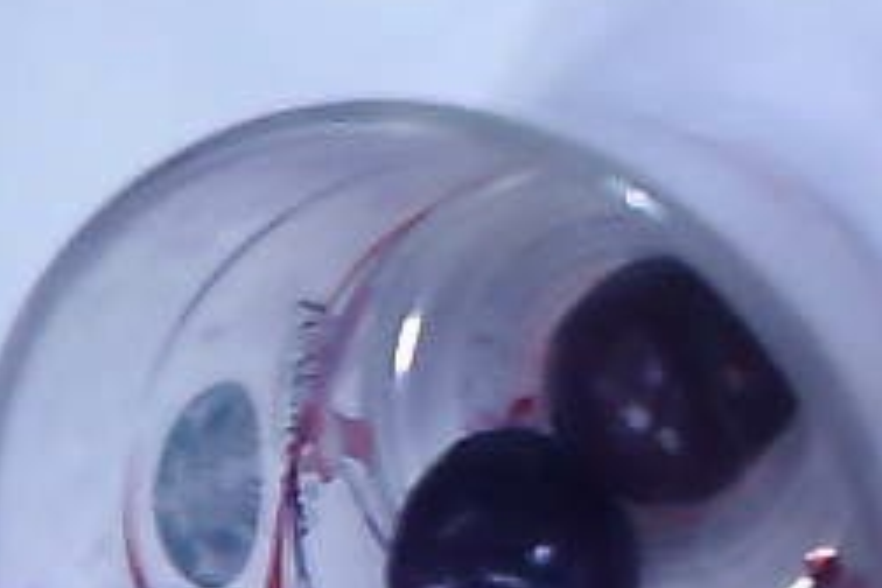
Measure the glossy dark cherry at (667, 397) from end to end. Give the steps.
True size ≈ 2.5 cm
Edges: (582, 302), (736, 474)
Apparent size = √((736 - 582)² + (474 - 302)²) = 231 px
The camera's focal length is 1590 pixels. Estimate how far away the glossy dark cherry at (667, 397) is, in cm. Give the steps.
Distance from the camera = focal length × true size / apparent size = 1590 × 2.5 / 231 = 17.2 cm
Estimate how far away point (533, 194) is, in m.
0.203
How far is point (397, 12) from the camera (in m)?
0.222
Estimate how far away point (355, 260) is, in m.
0.194
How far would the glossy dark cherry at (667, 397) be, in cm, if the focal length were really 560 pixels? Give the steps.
Distance from the camera = focal length × true size / apparent size = 560 × 2.5 / 231 = 6.1 cm
